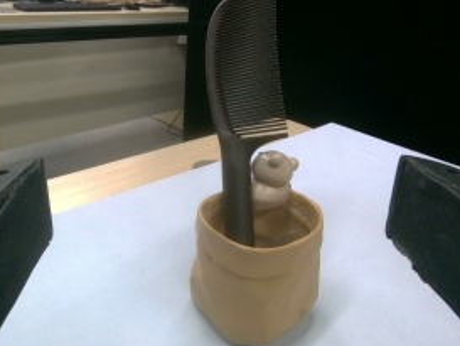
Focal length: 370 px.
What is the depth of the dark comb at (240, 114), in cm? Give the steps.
Actual size ≈ 4.5 cm
Opposite edges: (212, 117), (283, 111)
Size in pixels = √((283 - 212)² + (117 - 111)²) = 71 px
Depth = focal length · actual size / size in pixels = 370 · 4.5 / 71 = 23.5 cm
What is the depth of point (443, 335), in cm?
23.5
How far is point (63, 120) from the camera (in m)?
1.48
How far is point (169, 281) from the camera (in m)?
0.27
